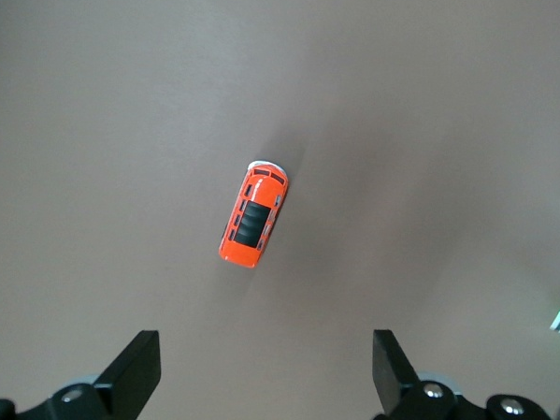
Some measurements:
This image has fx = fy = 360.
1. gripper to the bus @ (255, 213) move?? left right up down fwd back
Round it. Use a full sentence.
The end effector reaches the bus @ (255, 213) with its fingertips after moving 0.03 m to the left, 0.03 m up and 0.24 m forward.
